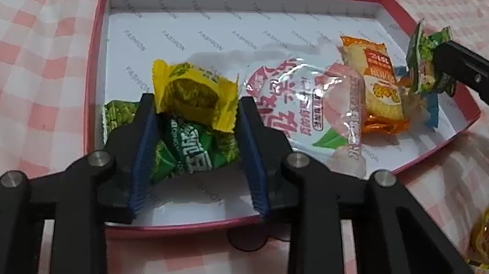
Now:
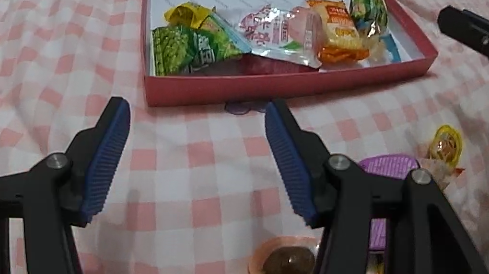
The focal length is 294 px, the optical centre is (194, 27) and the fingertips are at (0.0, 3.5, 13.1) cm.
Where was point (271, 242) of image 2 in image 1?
out of view
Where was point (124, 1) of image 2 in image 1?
[68, 35]
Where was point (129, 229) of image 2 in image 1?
out of view
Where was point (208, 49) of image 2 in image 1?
[199, 151]
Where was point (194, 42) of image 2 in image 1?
[175, 140]
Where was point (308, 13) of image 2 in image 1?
[351, 77]
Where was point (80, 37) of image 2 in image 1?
out of view
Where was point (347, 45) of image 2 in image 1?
[385, 112]
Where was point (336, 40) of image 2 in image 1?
[373, 104]
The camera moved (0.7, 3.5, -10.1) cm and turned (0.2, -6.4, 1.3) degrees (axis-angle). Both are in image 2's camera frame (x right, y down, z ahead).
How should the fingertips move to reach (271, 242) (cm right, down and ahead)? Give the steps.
Same point in image 1: out of view, so can't triangulate
Depth by eye ≈ 12.2 cm
Right of the camera ≈ 4.1 cm
Down from the camera ≈ 11.5 cm
Offset = (right, down, depth) - fingertips = (4.1, 11.5, 12.2) - (0.0, 3.5, 13.1) = (4.1, 8.0, -0.9) cm
Would closing now pinch that exact spot? no
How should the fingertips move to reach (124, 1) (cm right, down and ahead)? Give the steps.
Same point in image 1: (68, 35)
Lens distortion: small
Without the rotation = (68, 35) rotated by (-0.2, 6.4, -1.3) degrees = (105, 38)
Disparity in y = 38 - 1 = 37 px
Pixels from centre = 38 - 27 = 11 px
Depth = (focal length × move down - pixels from centre × move ahead) / disparity = (294 × 3.5 - 11 × (-10.1)) / 37 = (1029 - (-111.1)) / 37 = 1140.1 / 37 = 30.8 cm
Right of the camera ≈ -7.5 cm
Down from the camera ≈ -2.9 cm
Offset = (right, down, depth) - fingertips = (-7.5, -2.9, 30.8) - (0.0, 3.5, 13.1) = (-7.5, -6.4, 17.7) cm
Would closing now pinch that exact spot? no
